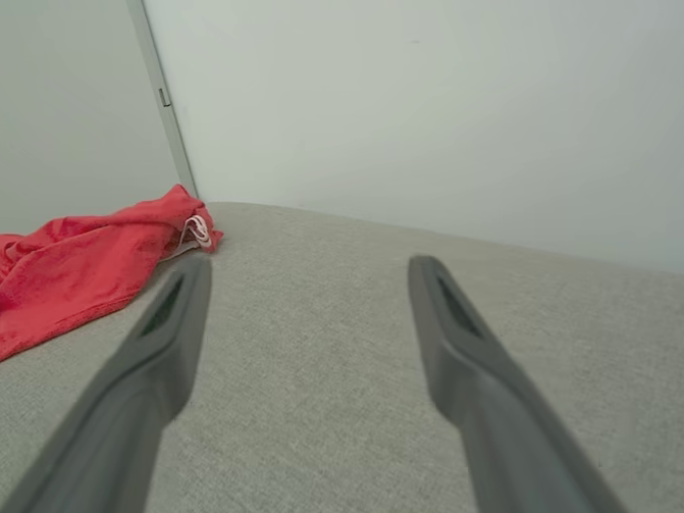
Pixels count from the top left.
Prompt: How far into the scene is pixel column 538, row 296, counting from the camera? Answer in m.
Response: 0.364 m

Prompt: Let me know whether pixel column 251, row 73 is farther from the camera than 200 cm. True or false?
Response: false

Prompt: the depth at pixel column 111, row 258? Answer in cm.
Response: 43.2 cm

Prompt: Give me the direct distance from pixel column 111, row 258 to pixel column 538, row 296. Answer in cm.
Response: 35.4 cm

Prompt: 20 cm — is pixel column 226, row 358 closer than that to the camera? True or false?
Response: false

